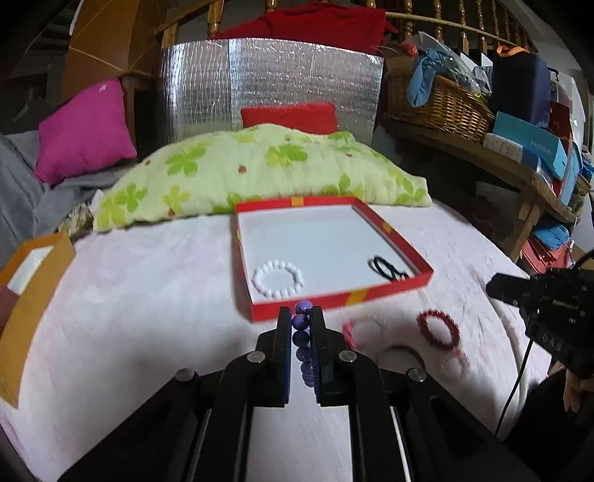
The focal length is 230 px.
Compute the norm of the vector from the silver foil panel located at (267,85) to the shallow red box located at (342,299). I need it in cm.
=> 96.9 centimeters.
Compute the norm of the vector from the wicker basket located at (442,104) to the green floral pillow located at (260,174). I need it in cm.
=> 70.4 centimeters.
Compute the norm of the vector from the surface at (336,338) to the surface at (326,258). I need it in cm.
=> 25.6 centimeters.
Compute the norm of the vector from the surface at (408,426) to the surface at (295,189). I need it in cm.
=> 45.9 centimeters.
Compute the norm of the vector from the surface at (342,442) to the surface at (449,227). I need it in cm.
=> 57.5 centimeters.
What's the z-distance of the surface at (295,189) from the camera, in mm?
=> 464 millimeters.
